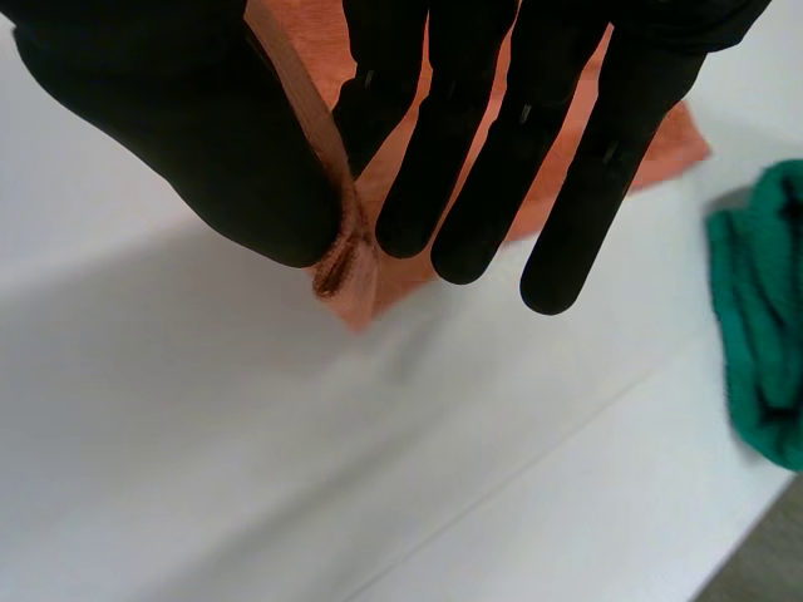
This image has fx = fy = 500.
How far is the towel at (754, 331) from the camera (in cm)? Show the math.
True size ≈ 16.8 cm
Edges: (754, 188), (754, 448)
Size in pixels = 448 − 188 = 260 px
Distance = focal length × true size ÷ size in pixels = 500 × 16.8 ÷ 260 = 32.3 cm
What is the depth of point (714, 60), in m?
0.375
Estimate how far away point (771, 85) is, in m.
0.407
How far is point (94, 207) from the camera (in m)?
0.226
